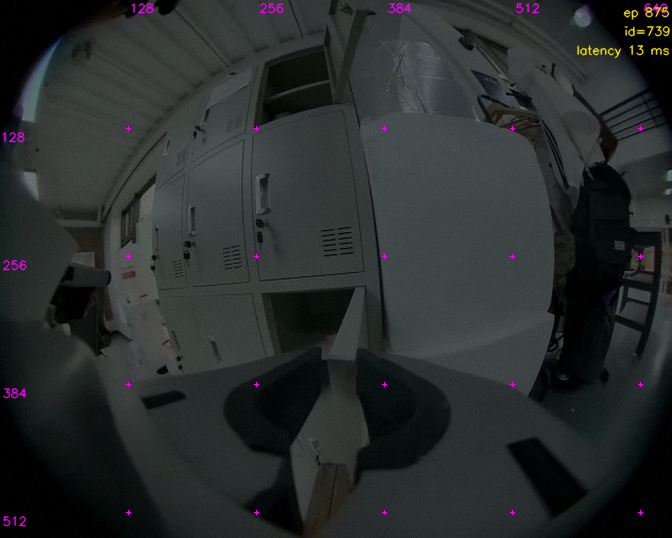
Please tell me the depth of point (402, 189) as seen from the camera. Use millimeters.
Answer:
265 millimeters
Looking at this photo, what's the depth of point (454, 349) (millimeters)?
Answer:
270 millimeters
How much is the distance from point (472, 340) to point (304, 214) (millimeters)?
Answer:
470 millimeters
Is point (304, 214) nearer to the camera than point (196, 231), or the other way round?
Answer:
point (304, 214)
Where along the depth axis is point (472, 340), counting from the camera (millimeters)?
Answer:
267 millimeters
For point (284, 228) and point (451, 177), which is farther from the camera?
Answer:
point (284, 228)
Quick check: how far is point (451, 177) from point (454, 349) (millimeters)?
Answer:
350 millimeters
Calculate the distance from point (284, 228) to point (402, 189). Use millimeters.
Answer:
267 millimeters
